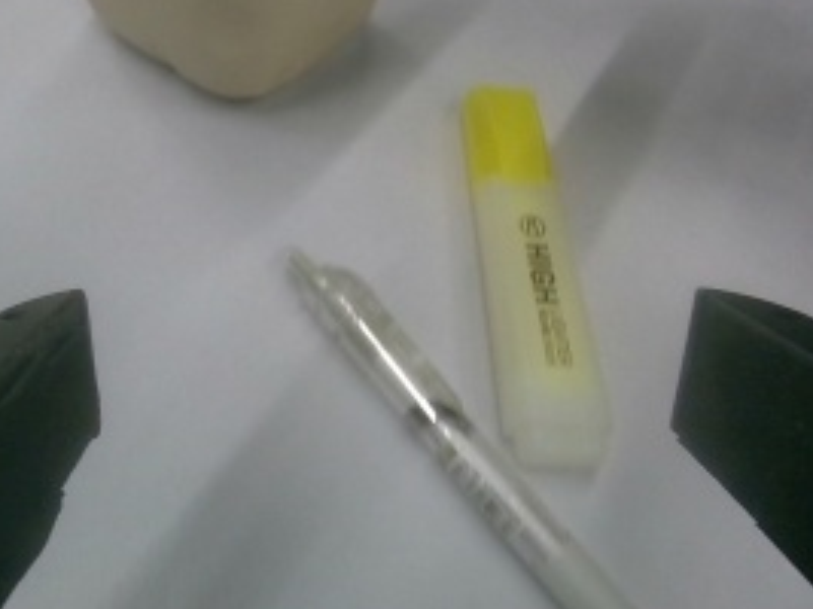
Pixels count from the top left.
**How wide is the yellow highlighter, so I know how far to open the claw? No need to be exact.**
About 24 mm

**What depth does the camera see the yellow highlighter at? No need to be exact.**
About 154 mm

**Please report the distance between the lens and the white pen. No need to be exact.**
About 170 mm

